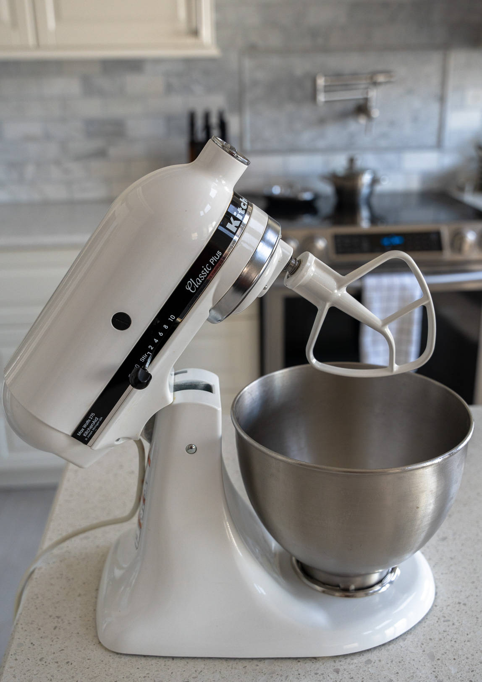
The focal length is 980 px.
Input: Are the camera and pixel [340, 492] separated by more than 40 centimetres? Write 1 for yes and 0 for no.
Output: 1
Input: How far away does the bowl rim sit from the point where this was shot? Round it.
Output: 85 centimetres from the camera.
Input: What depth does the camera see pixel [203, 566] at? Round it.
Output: The camera is 93 centimetres from pixel [203, 566].
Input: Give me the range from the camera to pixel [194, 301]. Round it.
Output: Roughly 89 centimetres from the viewpoint.
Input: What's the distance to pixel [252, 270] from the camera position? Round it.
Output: 90 centimetres or so.
